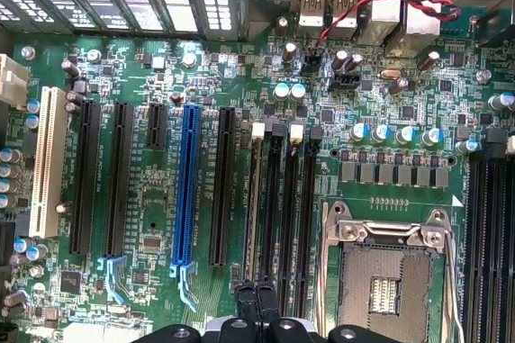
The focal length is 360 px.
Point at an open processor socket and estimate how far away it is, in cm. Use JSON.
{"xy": [385, 288], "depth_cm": 19.8}
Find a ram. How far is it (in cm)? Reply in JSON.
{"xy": [255, 201], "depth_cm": 20.1}
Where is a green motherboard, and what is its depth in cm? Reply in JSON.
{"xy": [155, 184], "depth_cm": 20.9}
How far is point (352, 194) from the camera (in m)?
0.202
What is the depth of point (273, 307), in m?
0.133
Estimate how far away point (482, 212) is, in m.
0.196
